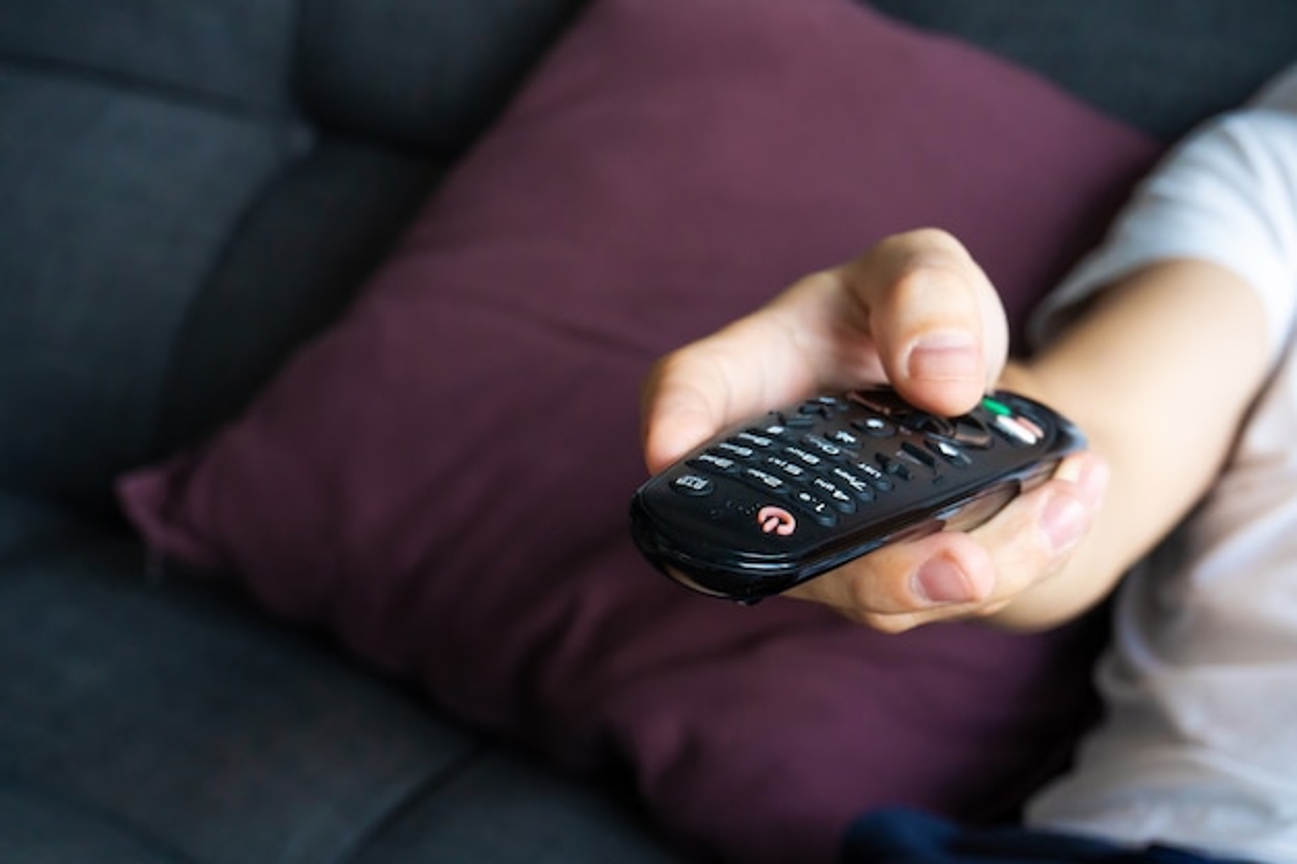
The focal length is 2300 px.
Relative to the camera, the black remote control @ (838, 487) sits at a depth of 624 millimetres.
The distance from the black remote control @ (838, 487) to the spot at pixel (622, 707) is 262 millimetres.
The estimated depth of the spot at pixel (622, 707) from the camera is 864 millimetres.
